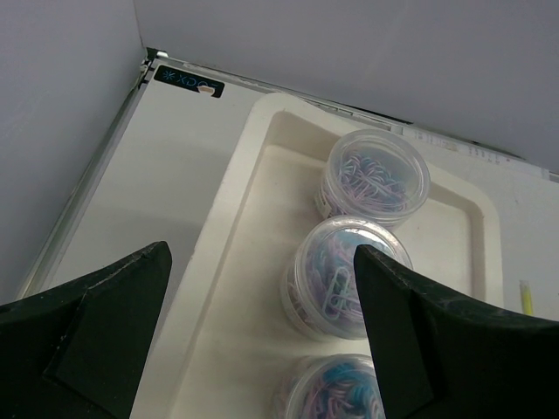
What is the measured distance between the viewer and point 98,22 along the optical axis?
1.438 ft

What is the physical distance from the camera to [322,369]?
15.2cm

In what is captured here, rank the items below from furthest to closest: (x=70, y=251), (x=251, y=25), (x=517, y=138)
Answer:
1. (x=517, y=138)
2. (x=251, y=25)
3. (x=70, y=251)

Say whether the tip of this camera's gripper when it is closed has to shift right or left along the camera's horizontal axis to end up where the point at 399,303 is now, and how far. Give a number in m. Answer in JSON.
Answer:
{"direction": "right", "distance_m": 0.041}

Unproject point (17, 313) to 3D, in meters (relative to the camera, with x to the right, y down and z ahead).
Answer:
(-0.055, 0.022, 0.072)

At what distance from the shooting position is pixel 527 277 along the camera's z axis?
20.84 inches

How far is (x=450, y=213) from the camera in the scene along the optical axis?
9.98 inches

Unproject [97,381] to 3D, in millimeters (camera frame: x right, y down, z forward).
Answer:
(-47, 45, 91)

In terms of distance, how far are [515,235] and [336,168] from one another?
0.517m

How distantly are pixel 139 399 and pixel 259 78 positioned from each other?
0.560 metres

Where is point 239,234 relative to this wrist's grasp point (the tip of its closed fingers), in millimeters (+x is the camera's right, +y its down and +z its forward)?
(-15, -3, 64)

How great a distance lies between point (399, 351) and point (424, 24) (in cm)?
50.7

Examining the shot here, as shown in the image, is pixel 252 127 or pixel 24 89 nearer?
pixel 252 127

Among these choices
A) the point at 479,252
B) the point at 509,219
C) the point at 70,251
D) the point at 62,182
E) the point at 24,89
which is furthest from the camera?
the point at 509,219

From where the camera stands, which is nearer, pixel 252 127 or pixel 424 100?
pixel 252 127

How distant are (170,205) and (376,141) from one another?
33.5 cm

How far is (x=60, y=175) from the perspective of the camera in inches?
17.89

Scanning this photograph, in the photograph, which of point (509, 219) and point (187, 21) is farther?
point (509, 219)

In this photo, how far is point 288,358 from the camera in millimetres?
192

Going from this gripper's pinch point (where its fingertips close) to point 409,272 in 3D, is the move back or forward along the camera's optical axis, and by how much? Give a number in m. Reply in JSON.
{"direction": "back", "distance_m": 0.043}

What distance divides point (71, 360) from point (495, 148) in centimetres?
75.4

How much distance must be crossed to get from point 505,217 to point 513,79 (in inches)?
8.61

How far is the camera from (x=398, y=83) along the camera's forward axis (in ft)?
1.846

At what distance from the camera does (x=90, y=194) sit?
1.539 feet

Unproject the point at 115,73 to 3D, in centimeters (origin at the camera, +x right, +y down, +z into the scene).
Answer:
(-24.1, -21.3, 52.0)

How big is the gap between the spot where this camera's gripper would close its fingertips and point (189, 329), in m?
0.051

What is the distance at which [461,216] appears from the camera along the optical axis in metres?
0.254
